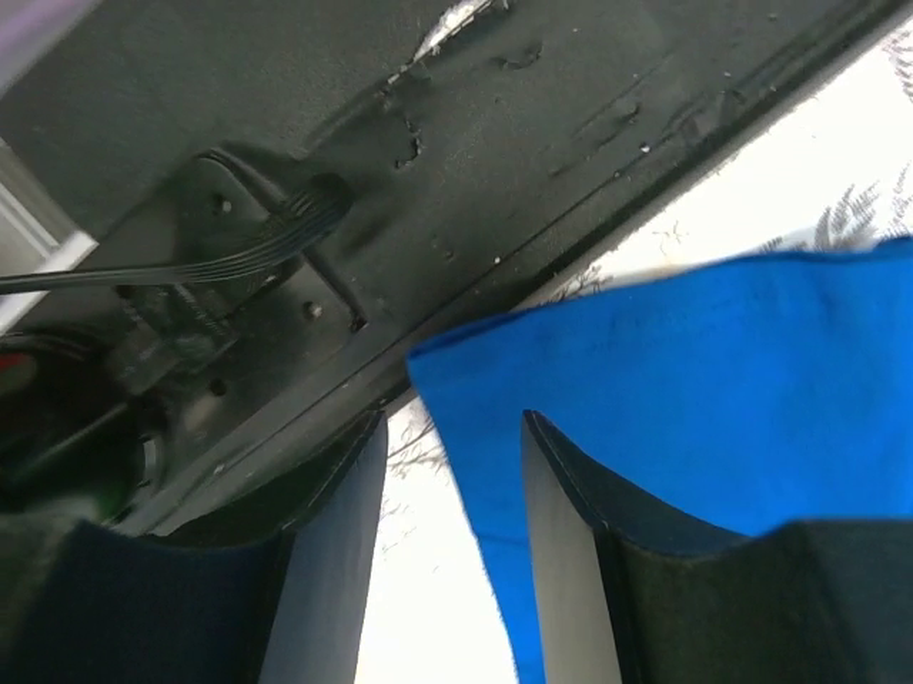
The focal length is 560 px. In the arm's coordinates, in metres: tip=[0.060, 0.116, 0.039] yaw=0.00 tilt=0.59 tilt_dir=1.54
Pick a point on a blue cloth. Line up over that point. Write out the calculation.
Blue cloth: pixel (743, 388)
Going straight down, the gripper lands at: (451, 379)
Gap right in the image ≈ 0.092 m
Gap up in the image ≈ -0.002 m
Image right, in the arm's axes = (cos(yaw), sin(yaw)) = (cos(0.00), sin(0.00)) = (1.000, 0.000)
Image up, in the arm's axes = (-sin(yaw), cos(yaw)) = (0.000, 1.000)
Move = gap right * image right + gap up * image up = 0.092 * (1.000, 0.000) + (-0.002) * (0.000, 1.000) = (0.092, -0.002) m
New position = tip + move = (0.060, 0.116) + (0.092, -0.002) = (0.152, 0.114) m
Distance to move = sqrt(0.092^2 + (-0.002)^2) = 0.092 m
Already lined up (within 0.02 m)? 0.092 >= 0.02, so no
